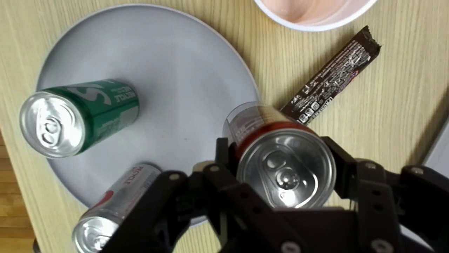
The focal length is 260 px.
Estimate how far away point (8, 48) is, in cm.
29.4
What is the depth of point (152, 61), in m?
0.285
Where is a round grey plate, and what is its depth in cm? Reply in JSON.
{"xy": [168, 52], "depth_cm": 28.2}
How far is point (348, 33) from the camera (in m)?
0.271
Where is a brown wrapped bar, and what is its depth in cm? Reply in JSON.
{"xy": [333, 75], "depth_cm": 25.6}
